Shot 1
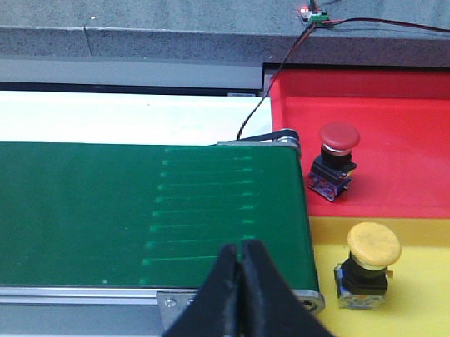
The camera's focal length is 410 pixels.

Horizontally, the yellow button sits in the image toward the right.
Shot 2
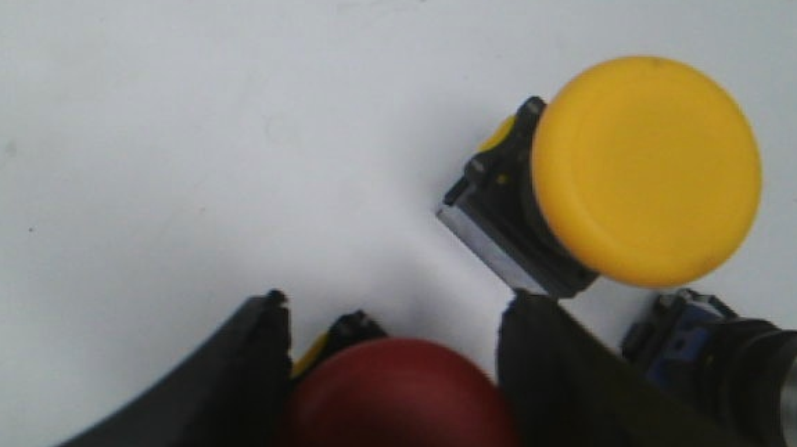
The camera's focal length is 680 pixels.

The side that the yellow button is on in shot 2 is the right.
